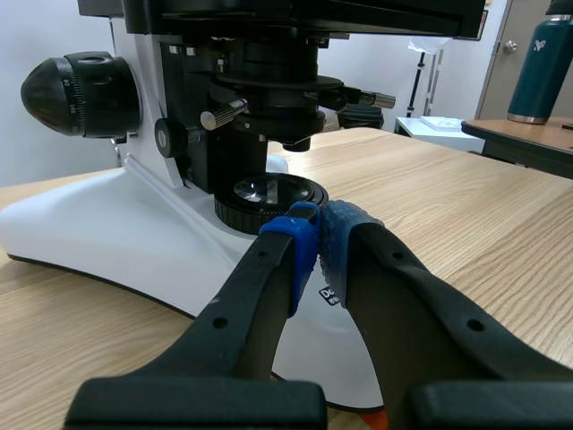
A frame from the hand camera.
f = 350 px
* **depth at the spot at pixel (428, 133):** 180.4 cm
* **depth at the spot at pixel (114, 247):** 21.7 cm
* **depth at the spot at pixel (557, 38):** 81.2 cm
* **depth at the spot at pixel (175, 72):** 20.3 cm
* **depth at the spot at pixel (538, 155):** 71.3 cm
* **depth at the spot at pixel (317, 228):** 12.3 cm
